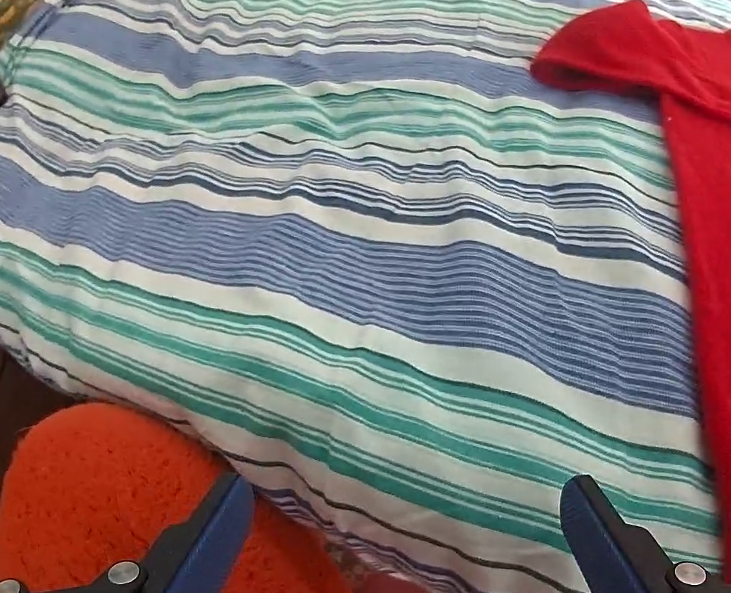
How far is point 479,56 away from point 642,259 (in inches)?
8.68

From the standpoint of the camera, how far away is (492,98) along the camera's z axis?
0.919ft

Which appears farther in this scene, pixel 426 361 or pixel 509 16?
pixel 509 16

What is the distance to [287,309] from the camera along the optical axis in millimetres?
190

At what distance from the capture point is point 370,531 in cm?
14.8

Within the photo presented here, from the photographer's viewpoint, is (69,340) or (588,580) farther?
(69,340)

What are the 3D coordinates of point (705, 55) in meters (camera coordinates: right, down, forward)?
(0.295, -0.234, 0.276)

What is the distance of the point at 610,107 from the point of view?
0.829ft

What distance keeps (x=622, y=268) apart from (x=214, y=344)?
0.620 feet

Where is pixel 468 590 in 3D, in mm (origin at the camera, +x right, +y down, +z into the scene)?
(35, 104, 132)

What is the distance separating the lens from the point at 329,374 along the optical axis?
0.166 m

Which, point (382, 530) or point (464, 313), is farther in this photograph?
point (464, 313)

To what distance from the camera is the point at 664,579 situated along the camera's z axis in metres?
0.058

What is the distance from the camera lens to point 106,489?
14.3 cm

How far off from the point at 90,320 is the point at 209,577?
0.618ft

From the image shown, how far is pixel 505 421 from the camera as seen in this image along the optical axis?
14.8 centimetres

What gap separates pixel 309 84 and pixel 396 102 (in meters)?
0.084
